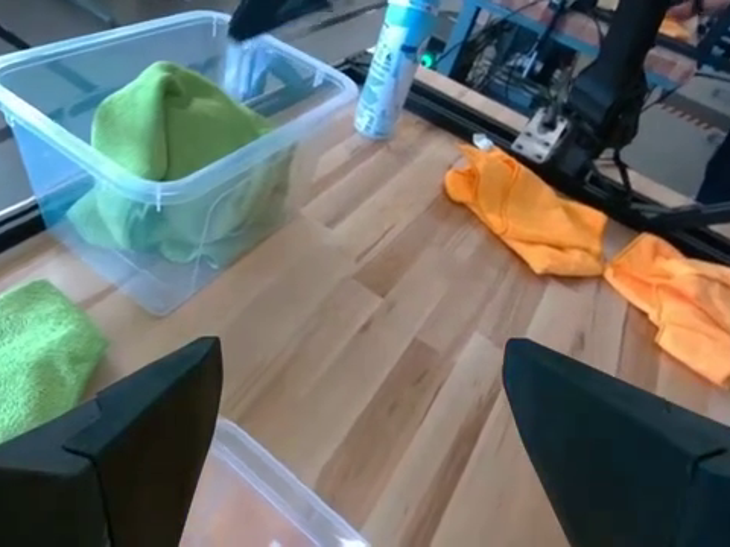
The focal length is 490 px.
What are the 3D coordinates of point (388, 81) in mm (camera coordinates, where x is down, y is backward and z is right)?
(-244, -630, 29)

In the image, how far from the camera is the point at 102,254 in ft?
1.279

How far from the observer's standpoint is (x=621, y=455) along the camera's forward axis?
7.4 centimetres

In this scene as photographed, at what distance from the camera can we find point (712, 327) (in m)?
0.553

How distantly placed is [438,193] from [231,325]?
0.341m

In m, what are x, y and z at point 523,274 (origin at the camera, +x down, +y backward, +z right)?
(0.001, -0.576, 0.179)

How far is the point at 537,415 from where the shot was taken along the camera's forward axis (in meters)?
0.095

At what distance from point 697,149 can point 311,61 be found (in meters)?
3.262

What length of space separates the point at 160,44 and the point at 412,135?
38.7 centimetres

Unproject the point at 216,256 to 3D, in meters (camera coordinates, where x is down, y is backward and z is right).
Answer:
(-0.015, -0.415, -0.128)

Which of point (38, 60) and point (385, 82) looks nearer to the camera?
point (38, 60)

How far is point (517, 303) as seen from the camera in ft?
1.762

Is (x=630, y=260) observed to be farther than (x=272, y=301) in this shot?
Yes

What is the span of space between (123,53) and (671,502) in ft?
1.560

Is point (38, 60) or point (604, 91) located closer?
point (38, 60)

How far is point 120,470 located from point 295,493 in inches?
5.82

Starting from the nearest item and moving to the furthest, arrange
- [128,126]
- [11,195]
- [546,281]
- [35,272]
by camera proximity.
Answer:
[128,126] → [35,272] → [546,281] → [11,195]

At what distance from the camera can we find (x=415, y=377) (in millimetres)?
431

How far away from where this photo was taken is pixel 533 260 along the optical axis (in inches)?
22.75

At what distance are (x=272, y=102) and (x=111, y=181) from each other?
24.5 cm

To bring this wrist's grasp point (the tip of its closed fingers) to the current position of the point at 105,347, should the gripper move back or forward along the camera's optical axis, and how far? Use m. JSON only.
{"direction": "forward", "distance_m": 0.224}

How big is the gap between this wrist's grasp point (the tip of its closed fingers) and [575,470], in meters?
0.044

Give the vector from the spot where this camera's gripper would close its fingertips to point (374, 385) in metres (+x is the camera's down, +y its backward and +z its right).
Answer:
(0.073, -0.304, 0.007)

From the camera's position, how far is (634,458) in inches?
2.81

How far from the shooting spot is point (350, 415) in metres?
0.388

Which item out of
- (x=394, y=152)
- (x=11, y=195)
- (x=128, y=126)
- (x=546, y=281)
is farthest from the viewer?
(x=11, y=195)

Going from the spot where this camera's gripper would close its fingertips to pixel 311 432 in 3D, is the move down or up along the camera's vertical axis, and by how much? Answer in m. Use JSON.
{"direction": "down", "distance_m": 0.100}
